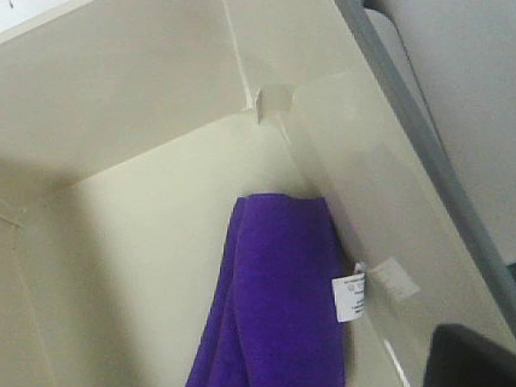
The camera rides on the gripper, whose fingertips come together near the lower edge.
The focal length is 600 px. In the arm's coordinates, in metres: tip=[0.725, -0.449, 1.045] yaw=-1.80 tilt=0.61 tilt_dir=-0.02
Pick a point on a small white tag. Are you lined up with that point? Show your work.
Small white tag: pixel (349, 296)
Going straight down, the gripper lands at: (229, 366)
Error right in the image ~ 0.072 m
Error up in the image ~ 0.040 m
Image right, in the arm's axes = (cos(yaw), sin(yaw)) = (cos(-1.80), sin(-1.80)) = (-0.227, -0.974)
Image up, in the arm's axes = (-sin(yaw), cos(yaw)) = (0.974, -0.227)
Move = error right * image right + error up * image up = 0.072 * (-0.227, -0.974) + 0.040 * (0.974, -0.227) = (0.023, -0.079) m
Target = tip + move = (0.725, -0.449) + (0.023, -0.079) = (0.748, -0.528) m
Length of the move = sqrt(0.023**2 + (-0.079)**2) = 0.082 m
Lined up (within 0.02 m)? 0.082 >= 0.02, so no
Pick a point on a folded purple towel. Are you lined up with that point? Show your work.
Folded purple towel: pixel (272, 341)
Going straight down, the gripper lands at: (229, 366)
Error right in the image ~ 0.026 m
Error up in the image ~ 0.013 m
Image right, in the arm's axes = (cos(yaw), sin(yaw)) = (cos(-1.80), sin(-1.80)) = (-0.227, -0.974)
Image up, in the arm's axes = (-sin(yaw), cos(yaw)) = (0.974, -0.227)
Move = error right * image right + error up * image up = 0.026 * (-0.227, -0.974) + 0.013 * (0.974, -0.227) = (0.007, -0.028) m
Target = tip + move = (0.725, -0.449) + (0.007, -0.028) = (0.732, -0.477) m
Length of the move = sqrt(0.007**2 + (-0.028)**2) = 0.029 m
Lined up (within 0.02 m)? 0.029 >= 0.02, so no
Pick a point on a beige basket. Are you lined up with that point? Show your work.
Beige basket: pixel (38, 130)
Going straight down, the gripper lands at: (229, 366)
Error right in the image ~ -0.108 m
Error up in the image ~ 0.135 m
Image right, in the arm's axes = (cos(yaw), sin(yaw)) = (cos(-1.80), sin(-1.80)) = (-0.227, -0.974)
Image up, in the arm's axes = (-sin(yaw), cos(yaw)) = (0.974, -0.227)
Move = error right * image right + error up * image up = -0.108 * (-0.227, -0.974) + 0.135 * (0.974, -0.227) = (0.156, 0.075) m
Target = tip + move = (0.725, -0.449) + (0.156, 0.075) = (0.881, -0.374) m
Length of the move = sqrt(0.156**2 + 0.075**2) = 0.173 m
Lined up (within 0.02 m)? 0.173 >= 0.02, so no
